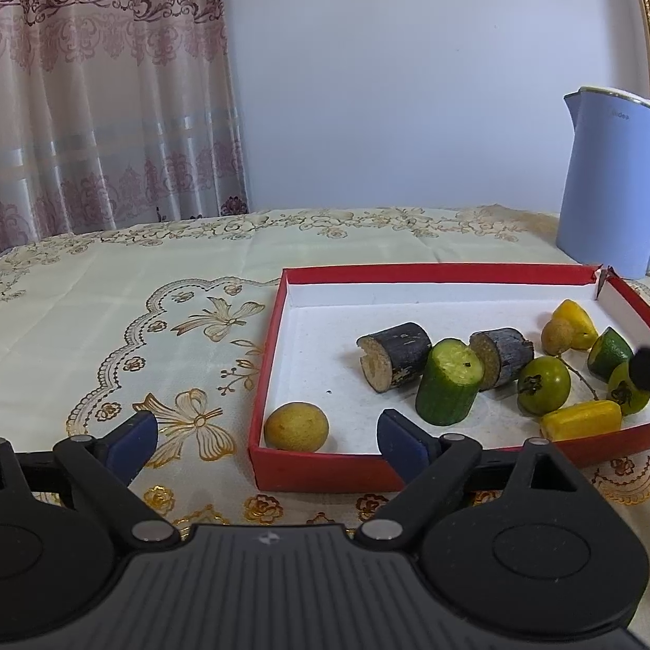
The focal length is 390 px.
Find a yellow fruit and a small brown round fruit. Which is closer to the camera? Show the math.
Yellow fruit: pixel (298, 425), depth ~ 18.2 cm
Small brown round fruit: pixel (557, 335), depth ~ 22.8 cm
Depths: 18.2 < 22.8
Closer to the camera: yellow fruit
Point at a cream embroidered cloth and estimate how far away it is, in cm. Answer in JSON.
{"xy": [72, 333], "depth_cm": 32.8}
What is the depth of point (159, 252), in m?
0.48
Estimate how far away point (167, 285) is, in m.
0.40
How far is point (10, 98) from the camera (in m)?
0.59
